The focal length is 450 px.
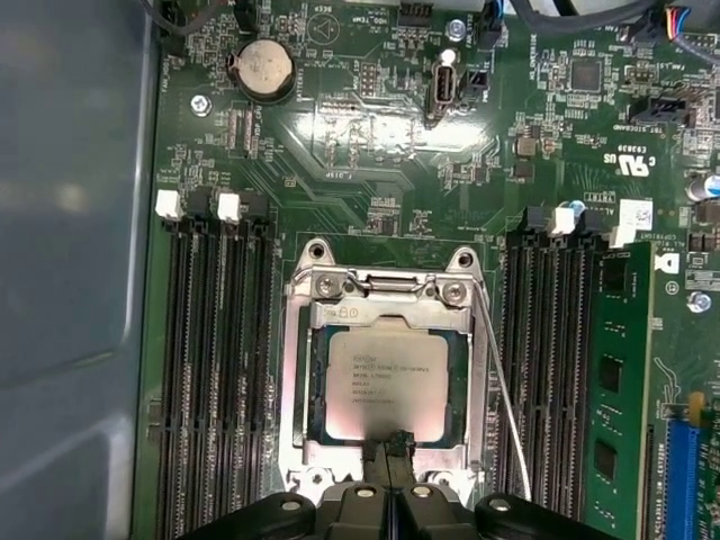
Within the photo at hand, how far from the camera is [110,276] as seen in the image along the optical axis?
0.145 metres

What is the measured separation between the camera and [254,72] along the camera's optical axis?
16.2 centimetres

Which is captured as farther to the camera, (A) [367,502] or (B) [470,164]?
(B) [470,164]

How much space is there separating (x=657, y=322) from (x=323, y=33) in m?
0.171

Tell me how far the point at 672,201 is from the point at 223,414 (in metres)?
0.191

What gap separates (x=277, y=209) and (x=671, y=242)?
15.3 centimetres

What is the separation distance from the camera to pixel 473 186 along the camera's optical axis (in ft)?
0.559

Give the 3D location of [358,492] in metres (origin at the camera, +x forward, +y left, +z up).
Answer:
(0.114, 0.000, -0.055)

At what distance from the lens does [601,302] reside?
16.1cm

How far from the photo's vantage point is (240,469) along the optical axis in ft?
0.540

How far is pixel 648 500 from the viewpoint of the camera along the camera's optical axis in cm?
17.1

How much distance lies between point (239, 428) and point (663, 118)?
199mm

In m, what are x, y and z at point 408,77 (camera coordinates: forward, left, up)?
(0.170, -0.019, 0.076)

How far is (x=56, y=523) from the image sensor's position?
128 mm

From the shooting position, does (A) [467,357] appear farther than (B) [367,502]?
Yes

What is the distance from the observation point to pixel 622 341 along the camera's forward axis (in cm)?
14.9

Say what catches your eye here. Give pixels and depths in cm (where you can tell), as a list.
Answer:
- thin steel wire lever [504, 393]
- green motherboard [339, 158]: 16.9 cm
- cpu [379, 381]: 16.1 cm
- long green memory stick [618, 381]: 14.9 cm
